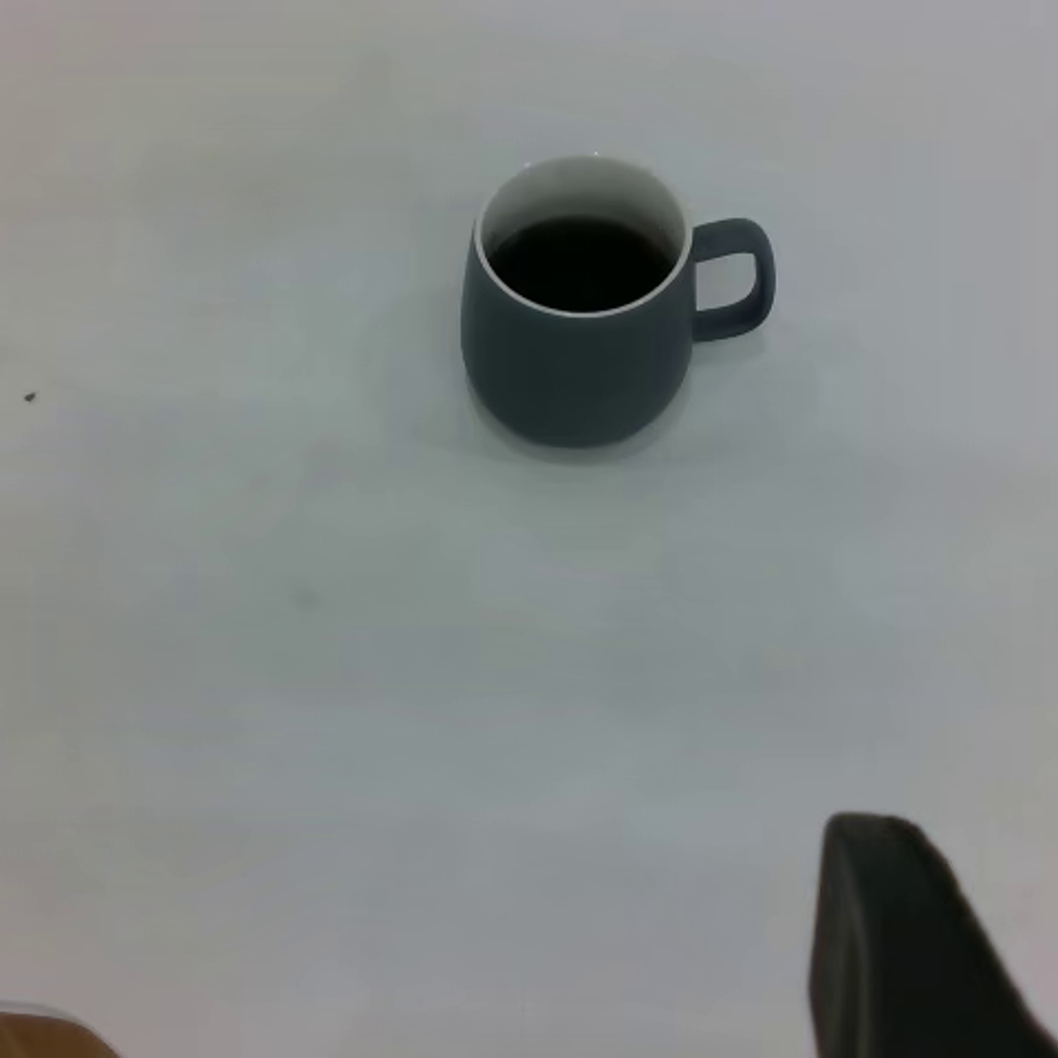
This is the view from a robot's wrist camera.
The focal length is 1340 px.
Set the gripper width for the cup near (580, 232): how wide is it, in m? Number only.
0.110
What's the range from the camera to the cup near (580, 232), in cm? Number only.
55.7
